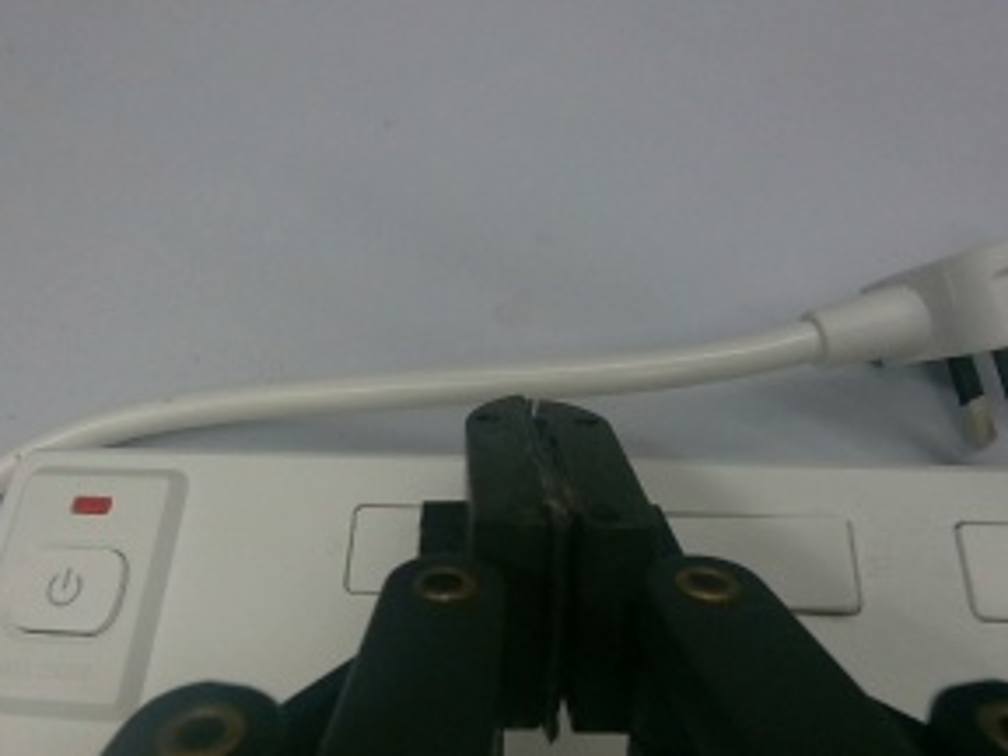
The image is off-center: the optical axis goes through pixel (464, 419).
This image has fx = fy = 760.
<question>With axes x right, y down, z forward, give the vector in inches that goes from the camera to the small red light.</question>
<answer>-2.4, 0.6, 4.9</answer>
<question>In inches, what is the displacement from the camera's optical center to the white power strip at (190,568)? Use the axes x right, y down, z forward.</question>
<answer>-1.7, 0.9, 4.7</answer>
<question>pos of the power button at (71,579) relative to cam, x right, y down, z forward, in inches</question>
<answer>-2.4, 1.0, 4.6</answer>
